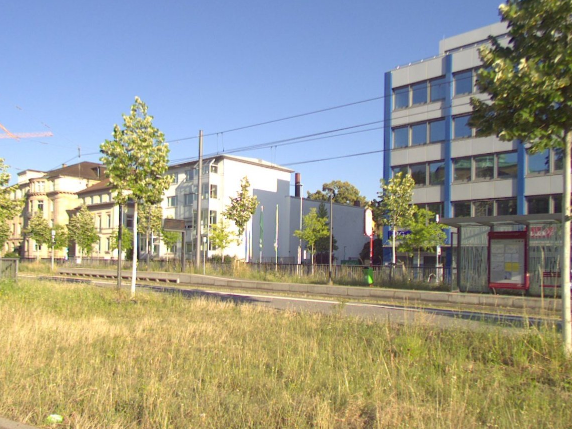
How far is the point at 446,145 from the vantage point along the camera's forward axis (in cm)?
4175

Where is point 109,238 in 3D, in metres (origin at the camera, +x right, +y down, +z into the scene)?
(-23.16, 3.07, 62.69)

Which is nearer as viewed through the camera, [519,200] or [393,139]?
[519,200]

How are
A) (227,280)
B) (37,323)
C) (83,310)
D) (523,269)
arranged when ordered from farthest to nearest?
(227,280), (523,269), (83,310), (37,323)

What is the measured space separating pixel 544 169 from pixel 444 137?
27.8 ft

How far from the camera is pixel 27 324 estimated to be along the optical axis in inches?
382

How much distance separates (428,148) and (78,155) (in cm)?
2805

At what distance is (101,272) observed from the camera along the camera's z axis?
38565mm

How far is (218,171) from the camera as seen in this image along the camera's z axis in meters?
59.3

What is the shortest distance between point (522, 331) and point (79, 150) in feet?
80.1

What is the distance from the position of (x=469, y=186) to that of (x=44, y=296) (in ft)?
112

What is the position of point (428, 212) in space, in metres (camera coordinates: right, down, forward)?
(11.37, -0.12, 42.53)

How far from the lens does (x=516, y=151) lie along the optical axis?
38.6 metres

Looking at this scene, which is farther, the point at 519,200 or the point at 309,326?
the point at 519,200

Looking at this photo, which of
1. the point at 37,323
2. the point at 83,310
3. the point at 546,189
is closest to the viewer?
the point at 37,323

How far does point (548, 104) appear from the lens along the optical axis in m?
6.28

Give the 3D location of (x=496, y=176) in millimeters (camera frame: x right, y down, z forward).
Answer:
(15265, -2673, 39529)

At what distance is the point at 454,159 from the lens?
4135 cm

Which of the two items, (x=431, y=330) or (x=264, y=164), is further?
(x=264, y=164)

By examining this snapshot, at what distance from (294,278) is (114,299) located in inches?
652

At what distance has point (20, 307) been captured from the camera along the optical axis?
10721 mm

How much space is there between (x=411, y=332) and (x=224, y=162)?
5205 cm

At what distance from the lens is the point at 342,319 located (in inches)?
373
